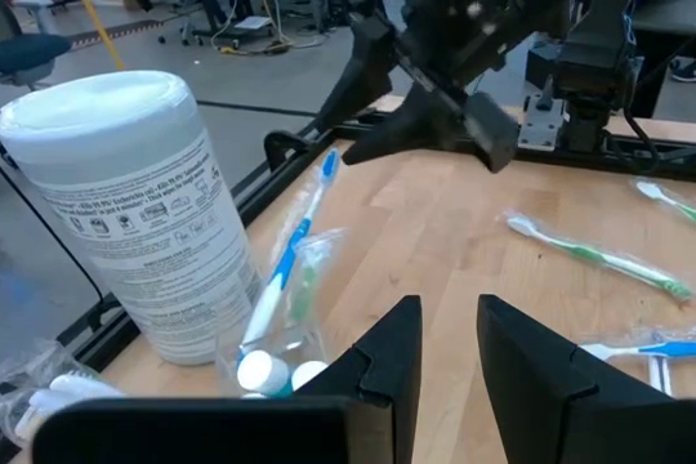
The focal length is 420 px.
the green toothbrush at column 646, row 275 sideways distance from gripper (millimeters; use signs: + is right): 215
the green toothbrush at column 646, row 275 approach depth from the gripper tips (millimeters): 262
